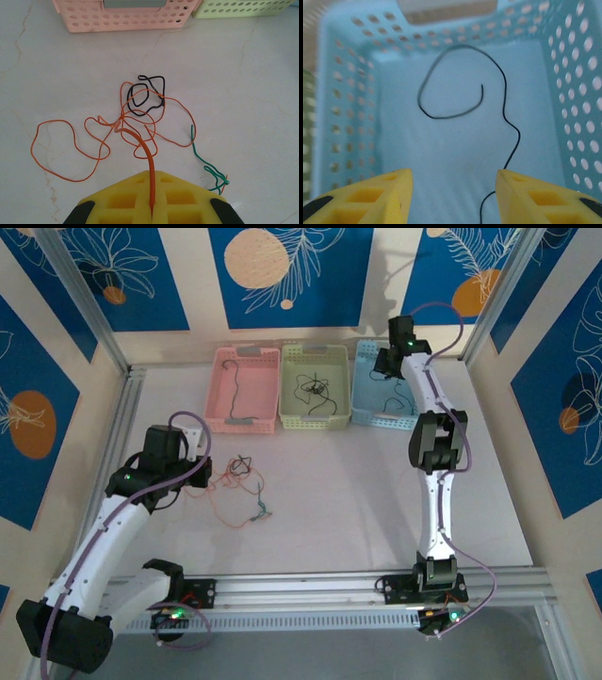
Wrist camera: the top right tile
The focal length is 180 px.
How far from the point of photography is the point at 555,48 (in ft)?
0.56

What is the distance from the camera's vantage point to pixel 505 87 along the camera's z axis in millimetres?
199

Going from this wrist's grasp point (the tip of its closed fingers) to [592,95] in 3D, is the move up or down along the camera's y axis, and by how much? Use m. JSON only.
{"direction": "up", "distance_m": 0.046}

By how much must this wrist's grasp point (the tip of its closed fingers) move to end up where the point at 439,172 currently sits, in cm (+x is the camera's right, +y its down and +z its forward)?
(-1.5, 3.0, 10.2)

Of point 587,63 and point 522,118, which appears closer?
point 587,63

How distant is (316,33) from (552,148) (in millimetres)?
274

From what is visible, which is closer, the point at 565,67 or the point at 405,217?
the point at 405,217

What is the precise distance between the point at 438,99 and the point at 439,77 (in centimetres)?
2.7

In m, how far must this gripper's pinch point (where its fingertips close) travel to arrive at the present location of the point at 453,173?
0.10

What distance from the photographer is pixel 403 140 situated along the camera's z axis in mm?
205

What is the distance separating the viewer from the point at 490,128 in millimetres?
196

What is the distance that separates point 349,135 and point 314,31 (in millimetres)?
123

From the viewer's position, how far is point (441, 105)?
0.21m

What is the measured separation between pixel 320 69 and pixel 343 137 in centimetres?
5.6

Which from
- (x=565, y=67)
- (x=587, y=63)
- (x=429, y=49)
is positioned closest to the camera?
(x=587, y=63)

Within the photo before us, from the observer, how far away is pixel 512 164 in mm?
188

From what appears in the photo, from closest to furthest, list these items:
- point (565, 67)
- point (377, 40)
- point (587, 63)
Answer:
point (587, 63)
point (565, 67)
point (377, 40)

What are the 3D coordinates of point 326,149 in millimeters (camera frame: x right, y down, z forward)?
(-92, 28, 134)

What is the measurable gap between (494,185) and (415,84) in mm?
139

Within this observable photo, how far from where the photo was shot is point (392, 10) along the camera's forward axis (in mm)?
151

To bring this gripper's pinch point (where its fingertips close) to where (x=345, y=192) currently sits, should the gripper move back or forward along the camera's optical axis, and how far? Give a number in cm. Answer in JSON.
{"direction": "back", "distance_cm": 2.7}

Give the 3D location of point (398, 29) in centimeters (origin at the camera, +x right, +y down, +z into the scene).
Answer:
(-5.0, -7.7, 17.1)

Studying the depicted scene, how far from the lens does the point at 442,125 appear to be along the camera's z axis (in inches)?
7.98

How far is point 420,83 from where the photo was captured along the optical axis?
8.35 inches

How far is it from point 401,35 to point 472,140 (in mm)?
129

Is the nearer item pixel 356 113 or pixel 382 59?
pixel 356 113

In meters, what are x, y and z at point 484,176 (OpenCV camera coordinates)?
(0.034, 0.067, 0.190)
